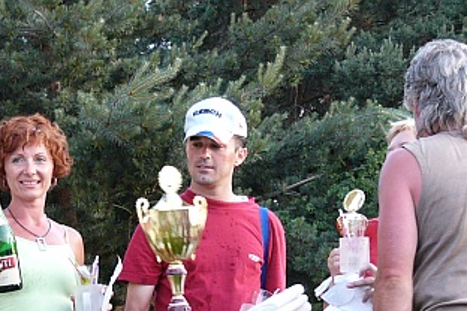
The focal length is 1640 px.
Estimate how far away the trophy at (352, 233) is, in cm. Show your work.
Edges: (351, 190), (355, 275)
Actual size ≈ 23.5 cm
Apparent size = √((355 − 351)² + (275 − 190)²) = 85 px
Distance = focal length × actual size / apparent size = 1640 × 23.5 / 85 = 453.4 cm
